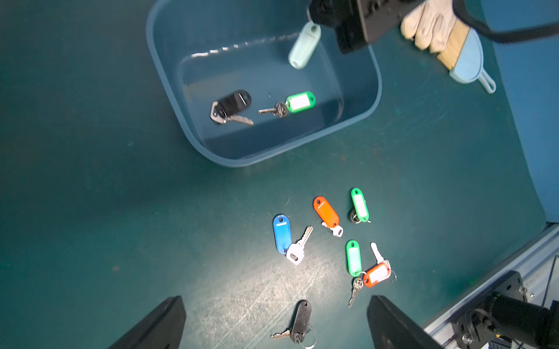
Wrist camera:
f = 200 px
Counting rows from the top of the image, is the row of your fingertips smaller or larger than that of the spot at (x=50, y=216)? The row number is larger for the fingertips.
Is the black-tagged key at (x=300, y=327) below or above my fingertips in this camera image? The black-tagged key at (x=300, y=327) appears below the fingertips in the camera image.
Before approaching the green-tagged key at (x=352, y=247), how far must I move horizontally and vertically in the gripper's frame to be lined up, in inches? The gripper should go 4.4 inches to the right and 4.7 inches down.
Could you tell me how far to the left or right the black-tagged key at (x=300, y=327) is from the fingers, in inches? I'd say 1.2 inches to the right.
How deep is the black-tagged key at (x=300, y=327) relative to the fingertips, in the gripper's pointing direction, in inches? Approx. 3.3 inches.
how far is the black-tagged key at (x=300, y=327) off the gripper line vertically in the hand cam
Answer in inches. 7.2 inches down in the wrist view.
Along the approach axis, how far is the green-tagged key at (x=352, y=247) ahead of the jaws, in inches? Still 6.0 inches.
